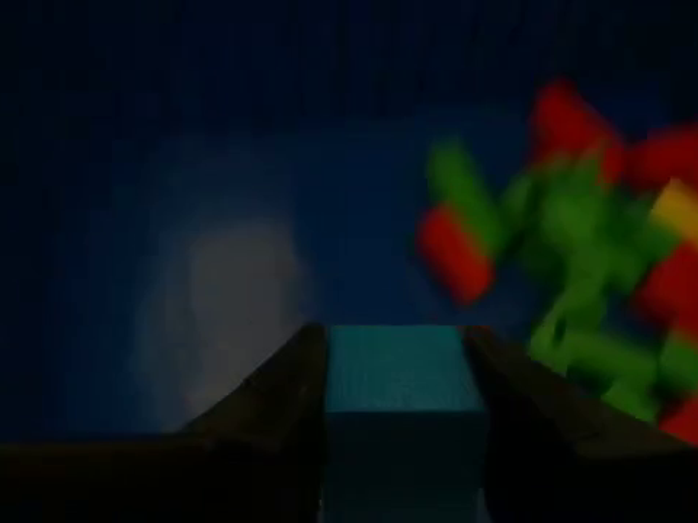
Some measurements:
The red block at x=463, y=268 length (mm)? 66mm
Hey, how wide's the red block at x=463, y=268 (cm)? 3.2cm
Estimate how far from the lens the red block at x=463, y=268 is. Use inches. 12.6in
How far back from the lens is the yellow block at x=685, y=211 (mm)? 338mm
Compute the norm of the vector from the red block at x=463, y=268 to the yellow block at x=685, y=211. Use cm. 17.2cm
